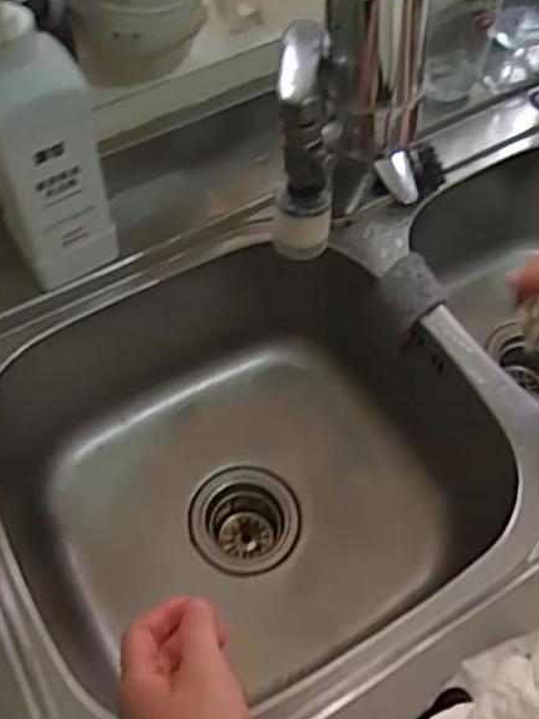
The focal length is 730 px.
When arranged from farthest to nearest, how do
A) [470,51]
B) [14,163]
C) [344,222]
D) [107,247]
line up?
[470,51]
[344,222]
[107,247]
[14,163]

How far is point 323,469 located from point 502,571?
0.257 meters

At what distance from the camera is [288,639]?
70.0 cm

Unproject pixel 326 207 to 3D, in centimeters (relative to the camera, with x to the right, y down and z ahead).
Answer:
(3.7, -10.1, 48.3)

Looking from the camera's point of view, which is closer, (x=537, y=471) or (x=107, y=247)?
(x=537, y=471)

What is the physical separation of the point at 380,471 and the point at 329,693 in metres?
0.287

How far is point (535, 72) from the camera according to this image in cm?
79.8

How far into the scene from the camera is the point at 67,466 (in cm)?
76.2

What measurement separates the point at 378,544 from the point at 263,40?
51.2 cm

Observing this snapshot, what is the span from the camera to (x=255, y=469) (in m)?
0.790

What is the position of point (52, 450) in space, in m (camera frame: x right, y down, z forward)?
(-0.231, 0.096, 0.768)

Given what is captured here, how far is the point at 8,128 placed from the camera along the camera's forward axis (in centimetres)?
51.2

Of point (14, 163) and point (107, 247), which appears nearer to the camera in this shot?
point (14, 163)

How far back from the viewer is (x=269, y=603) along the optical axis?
0.717m

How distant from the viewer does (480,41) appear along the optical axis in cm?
77.3

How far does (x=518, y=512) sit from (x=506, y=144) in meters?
0.398

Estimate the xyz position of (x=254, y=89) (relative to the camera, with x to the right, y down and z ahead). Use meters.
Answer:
(-0.015, -0.271, 0.716)

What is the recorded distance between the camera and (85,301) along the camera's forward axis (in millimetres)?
672

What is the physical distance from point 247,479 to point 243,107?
0.387 m

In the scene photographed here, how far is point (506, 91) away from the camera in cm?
80.2

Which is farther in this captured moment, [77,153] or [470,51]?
[470,51]

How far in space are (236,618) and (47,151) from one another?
1.510 feet

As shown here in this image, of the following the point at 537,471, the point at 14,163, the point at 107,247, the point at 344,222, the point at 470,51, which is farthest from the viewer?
the point at 470,51
